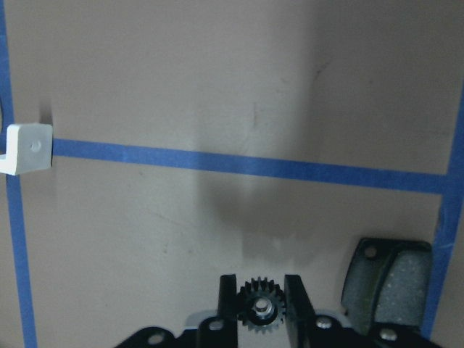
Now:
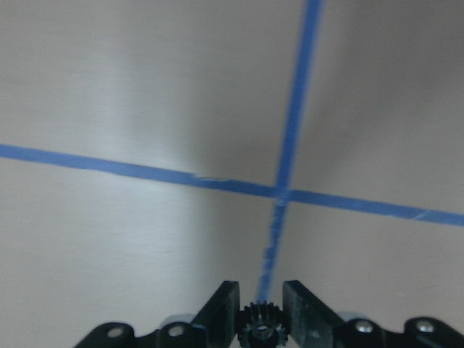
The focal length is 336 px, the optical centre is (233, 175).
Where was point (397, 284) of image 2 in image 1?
out of view
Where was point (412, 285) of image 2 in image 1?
out of view
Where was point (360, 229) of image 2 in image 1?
out of view
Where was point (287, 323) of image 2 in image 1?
on the gripper
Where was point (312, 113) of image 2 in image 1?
out of view
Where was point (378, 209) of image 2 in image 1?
out of view
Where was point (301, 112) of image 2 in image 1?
out of view
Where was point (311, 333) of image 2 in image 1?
on the gripper
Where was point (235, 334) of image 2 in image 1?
on the gripper
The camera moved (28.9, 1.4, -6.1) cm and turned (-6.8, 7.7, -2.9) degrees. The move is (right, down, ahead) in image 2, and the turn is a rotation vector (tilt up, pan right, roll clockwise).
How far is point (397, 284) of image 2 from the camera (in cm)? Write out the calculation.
Same point in image 1: out of view, so can't triangulate
Depth ≈ 27.1 cm
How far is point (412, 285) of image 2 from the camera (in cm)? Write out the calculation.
Same point in image 1: out of view, so can't triangulate
Depth ≈ 27.1 cm
